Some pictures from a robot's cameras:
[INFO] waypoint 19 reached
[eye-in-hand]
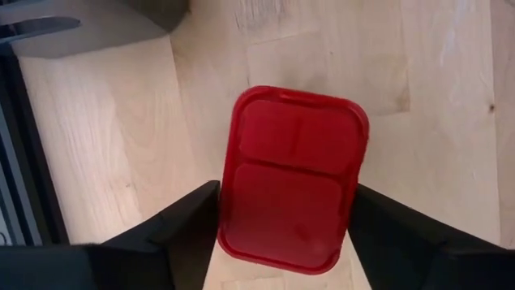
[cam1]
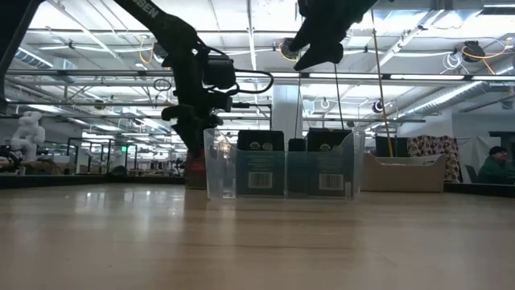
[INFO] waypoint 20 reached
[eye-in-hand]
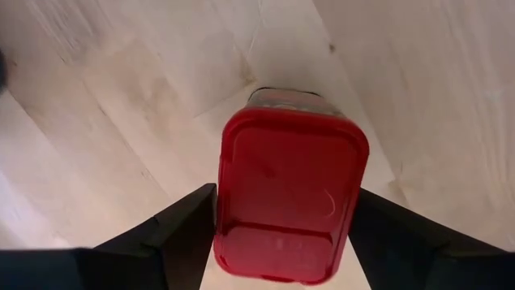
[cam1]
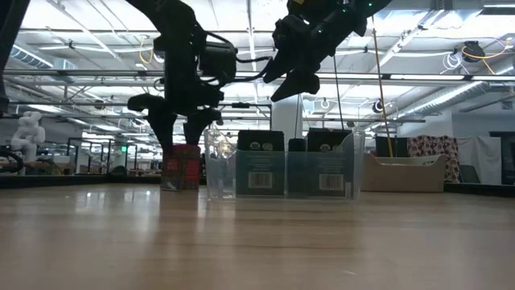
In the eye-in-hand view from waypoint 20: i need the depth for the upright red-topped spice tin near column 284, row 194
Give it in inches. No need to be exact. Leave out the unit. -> 3
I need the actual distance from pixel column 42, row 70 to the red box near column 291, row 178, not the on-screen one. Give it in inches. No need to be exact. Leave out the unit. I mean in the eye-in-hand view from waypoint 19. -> 8
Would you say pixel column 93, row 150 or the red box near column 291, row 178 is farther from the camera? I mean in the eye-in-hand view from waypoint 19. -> pixel column 93, row 150
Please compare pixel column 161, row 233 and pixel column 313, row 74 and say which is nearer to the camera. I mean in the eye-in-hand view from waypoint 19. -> pixel column 161, row 233
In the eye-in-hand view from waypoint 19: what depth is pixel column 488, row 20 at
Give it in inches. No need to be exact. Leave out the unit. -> 6
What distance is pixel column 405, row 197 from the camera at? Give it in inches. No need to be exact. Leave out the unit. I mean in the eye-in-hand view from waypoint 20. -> 7
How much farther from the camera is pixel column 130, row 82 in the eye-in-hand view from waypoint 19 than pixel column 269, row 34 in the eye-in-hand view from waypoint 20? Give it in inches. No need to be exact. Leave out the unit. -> 1
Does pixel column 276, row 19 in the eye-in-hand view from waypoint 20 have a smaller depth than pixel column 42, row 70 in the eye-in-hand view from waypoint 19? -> yes
